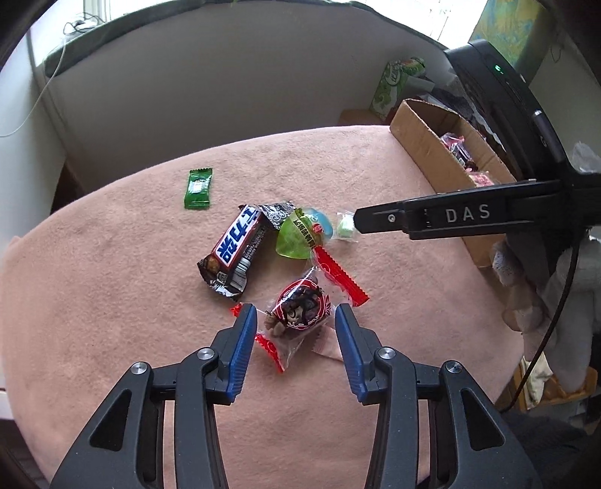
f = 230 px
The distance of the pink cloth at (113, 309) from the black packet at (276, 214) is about 6 inches.
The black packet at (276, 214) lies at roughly 7 inches from the camera.
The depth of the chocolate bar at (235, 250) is 7 inches.
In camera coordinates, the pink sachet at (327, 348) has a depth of 6 inches.
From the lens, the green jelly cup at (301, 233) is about 7 inches away.
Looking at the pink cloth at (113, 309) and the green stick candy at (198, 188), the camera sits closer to the pink cloth.
